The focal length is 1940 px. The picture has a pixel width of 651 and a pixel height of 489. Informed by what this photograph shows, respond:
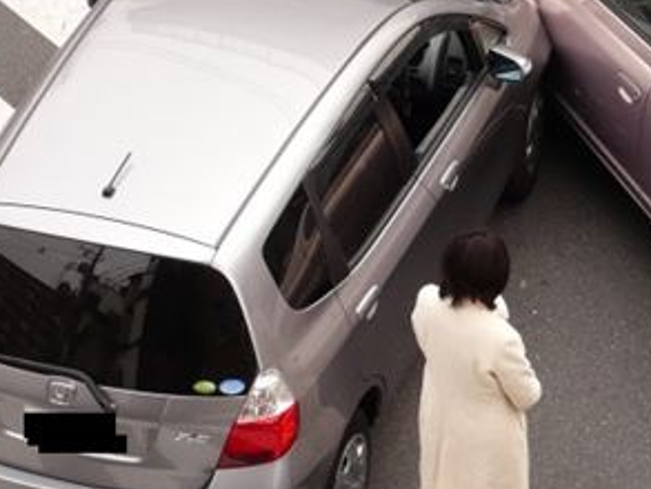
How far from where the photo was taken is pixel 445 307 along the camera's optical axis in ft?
20.6

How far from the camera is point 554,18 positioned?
9.09 meters

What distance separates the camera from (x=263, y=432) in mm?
6663

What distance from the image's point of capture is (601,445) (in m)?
7.84

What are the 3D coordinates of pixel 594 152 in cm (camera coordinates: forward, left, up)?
(901, -125, 43)

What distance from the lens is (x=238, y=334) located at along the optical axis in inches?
260

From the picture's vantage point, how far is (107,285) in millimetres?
6577

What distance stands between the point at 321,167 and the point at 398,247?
2.05ft

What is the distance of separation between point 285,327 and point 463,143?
1.66 meters

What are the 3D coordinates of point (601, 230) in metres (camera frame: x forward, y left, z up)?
(9.00, -1.28, 0.07)

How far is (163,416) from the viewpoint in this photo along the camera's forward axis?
6.63 m

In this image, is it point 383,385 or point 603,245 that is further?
point 603,245

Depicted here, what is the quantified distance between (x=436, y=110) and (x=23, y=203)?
1.98 meters

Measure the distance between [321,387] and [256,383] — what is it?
1.15 ft

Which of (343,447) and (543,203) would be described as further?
(543,203)

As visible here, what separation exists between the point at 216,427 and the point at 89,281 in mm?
652

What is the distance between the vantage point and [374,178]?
744 cm

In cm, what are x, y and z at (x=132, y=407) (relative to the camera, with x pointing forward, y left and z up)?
(663, 65, -55)

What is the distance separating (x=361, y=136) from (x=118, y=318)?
133 centimetres

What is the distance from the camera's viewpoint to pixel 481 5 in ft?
28.0
